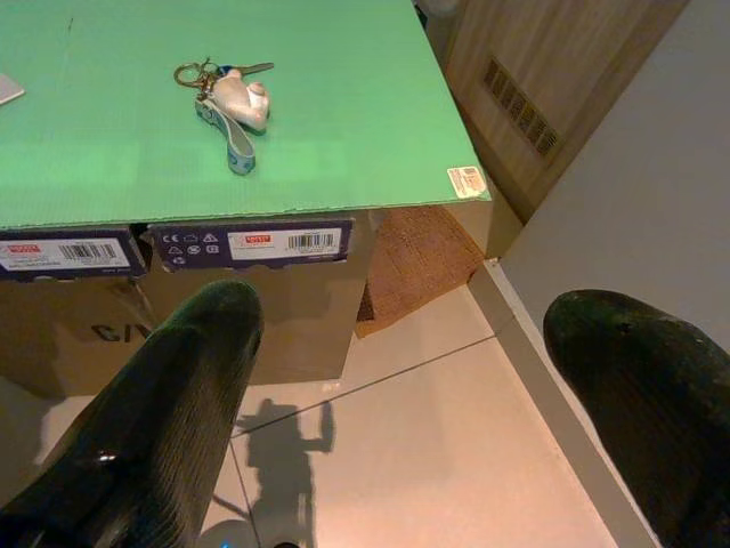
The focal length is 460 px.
Distance (the floor located at (411,446), the spot at pixel (205,348)): 76.5 cm
farther from viewpoint the spot at pixel (205,348) vs the spot at pixel (468,225): the spot at pixel (468,225)
the spot at pixel (380,513) / the spot at pixel (362,364) distance: 24.0 cm
nearer the camera, the spot at pixel (244,191) or the floor located at (411,446): the spot at pixel (244,191)
the spot at pixel (380,513) depth value: 72.4 cm
the spot at pixel (37,192) camera distance: 27.9 cm
range to the spot at pixel (277,466): 75.0 cm
